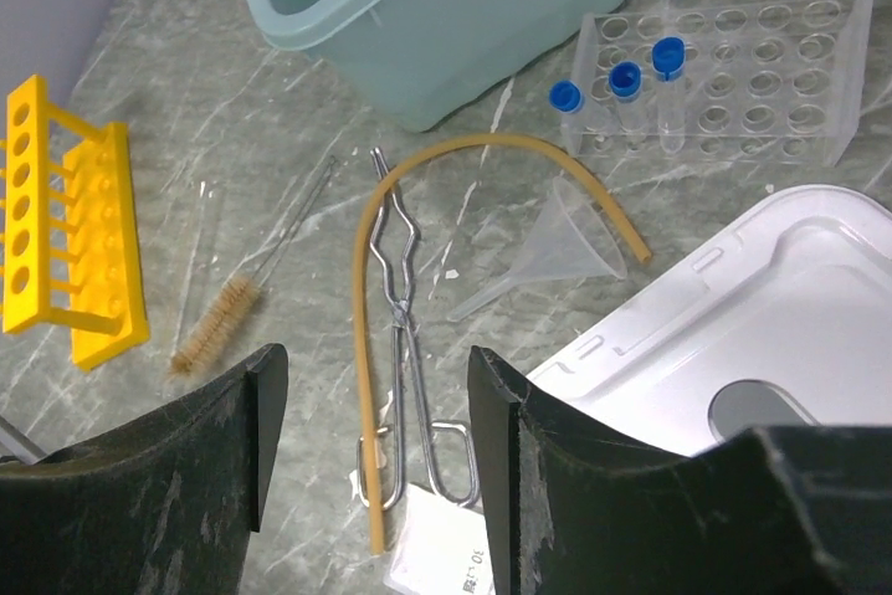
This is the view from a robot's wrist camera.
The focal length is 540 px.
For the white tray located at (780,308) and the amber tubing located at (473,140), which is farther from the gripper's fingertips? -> amber tubing
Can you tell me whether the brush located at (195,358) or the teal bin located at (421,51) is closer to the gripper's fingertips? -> teal bin
